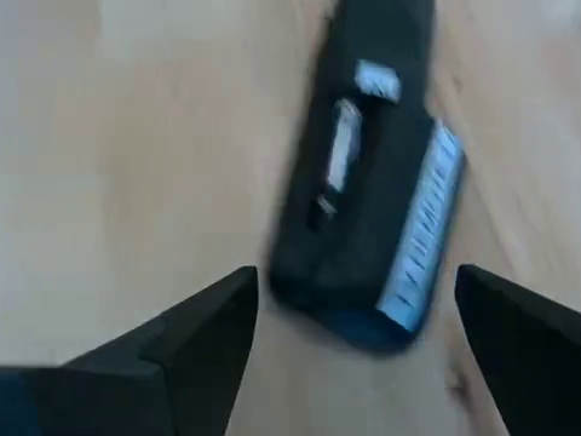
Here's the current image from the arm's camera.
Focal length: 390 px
From this vantage point, how far off is the spot at (447, 89)?
a) 0.154 metres
b) 0.241 metres
a) 0.154 metres
Camera distance of the spot at (565, 247)?
a) 0.079 metres
b) 0.221 metres
c) 0.132 metres
d) 0.047 metres
c) 0.132 metres
Need to know if the spot at (516, 150) is further from the camera than the spot at (286, 348).
a) Yes
b) No
a) Yes
Check the photo: how much farther is the spot at (385, 90) than the spot at (473, 286)?
a) 0.008 metres
b) 0.029 metres
c) 0.015 metres
d) 0.056 metres
b) 0.029 metres
Are the camera and the spot at (377, 211) separated by more than 0.047 metres?
a) No
b) Yes
b) Yes
